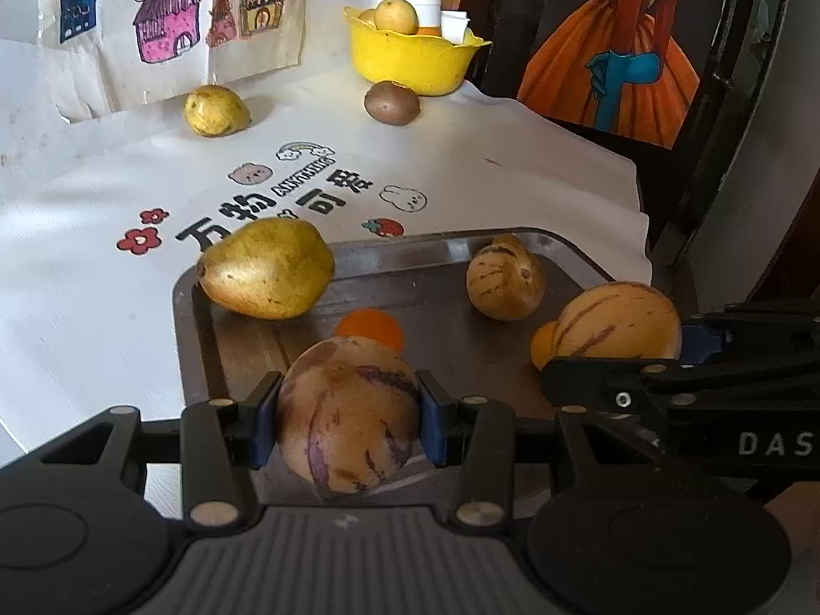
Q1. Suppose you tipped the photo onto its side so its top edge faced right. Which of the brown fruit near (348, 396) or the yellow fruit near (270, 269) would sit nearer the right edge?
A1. the yellow fruit

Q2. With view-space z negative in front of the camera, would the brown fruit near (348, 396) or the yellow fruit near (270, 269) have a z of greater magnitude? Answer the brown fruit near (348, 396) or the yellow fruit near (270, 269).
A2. the yellow fruit

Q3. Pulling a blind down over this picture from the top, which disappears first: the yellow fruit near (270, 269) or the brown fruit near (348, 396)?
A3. the yellow fruit

